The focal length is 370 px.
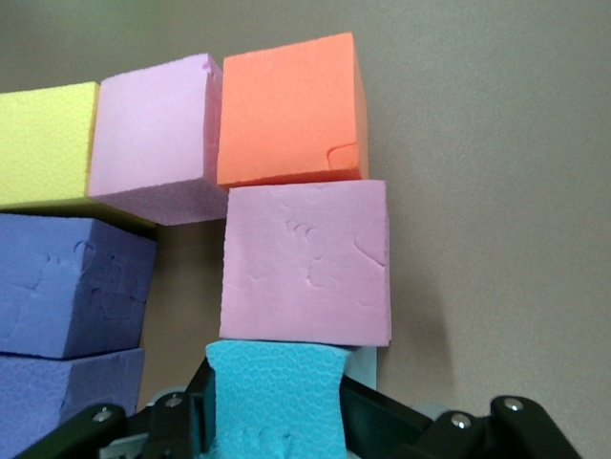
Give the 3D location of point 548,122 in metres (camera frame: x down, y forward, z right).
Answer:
(-0.054, 0.184, 0.121)

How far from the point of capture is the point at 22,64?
292 mm

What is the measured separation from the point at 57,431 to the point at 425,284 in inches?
6.01

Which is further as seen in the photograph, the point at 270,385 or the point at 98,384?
the point at 98,384

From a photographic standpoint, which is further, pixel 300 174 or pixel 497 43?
pixel 497 43

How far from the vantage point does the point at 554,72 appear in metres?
0.19

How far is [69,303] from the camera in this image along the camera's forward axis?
0.513 ft

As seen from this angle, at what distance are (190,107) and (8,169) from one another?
9.3 centimetres

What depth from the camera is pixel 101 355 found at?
0.580 ft

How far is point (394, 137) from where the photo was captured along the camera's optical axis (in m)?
0.20

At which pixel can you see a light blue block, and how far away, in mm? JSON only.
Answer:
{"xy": [272, 397], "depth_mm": 124}

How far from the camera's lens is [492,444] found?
0.09m

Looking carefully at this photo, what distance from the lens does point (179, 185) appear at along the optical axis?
16.0 cm

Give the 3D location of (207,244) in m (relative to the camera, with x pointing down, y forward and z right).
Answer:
(0.008, 0.214, -0.058)

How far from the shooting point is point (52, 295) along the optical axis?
158 millimetres

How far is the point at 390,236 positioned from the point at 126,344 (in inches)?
5.97

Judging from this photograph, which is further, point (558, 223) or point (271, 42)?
point (271, 42)
